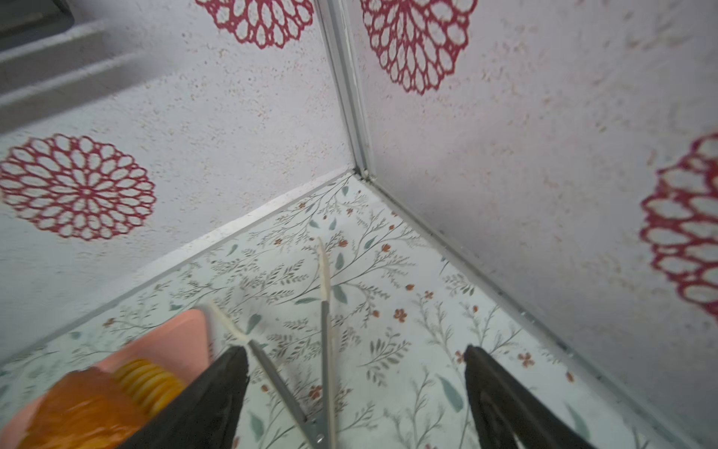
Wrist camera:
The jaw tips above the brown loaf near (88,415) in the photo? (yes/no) Yes.
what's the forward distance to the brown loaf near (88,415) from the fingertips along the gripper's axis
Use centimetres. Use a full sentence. The fingertips would draw level with the brown loaf near (88,415) after a forward move of 6.9 centimetres.
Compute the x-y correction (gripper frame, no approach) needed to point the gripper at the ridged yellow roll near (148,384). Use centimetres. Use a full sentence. Move the gripper 23.4 centimetres to the left and 19.7 centimetres down.
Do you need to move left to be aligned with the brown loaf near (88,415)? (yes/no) Yes
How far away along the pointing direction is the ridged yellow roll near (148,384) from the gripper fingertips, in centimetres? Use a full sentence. The approach-axis offset between the TCP and the ridged yellow roll near (148,384) is 11.5 centimetres.
